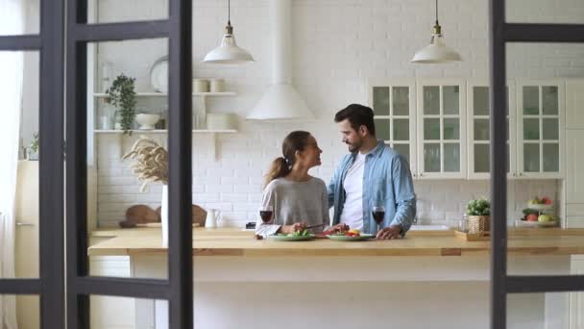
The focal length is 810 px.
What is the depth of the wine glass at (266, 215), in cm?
465.6
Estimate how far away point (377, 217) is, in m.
4.516
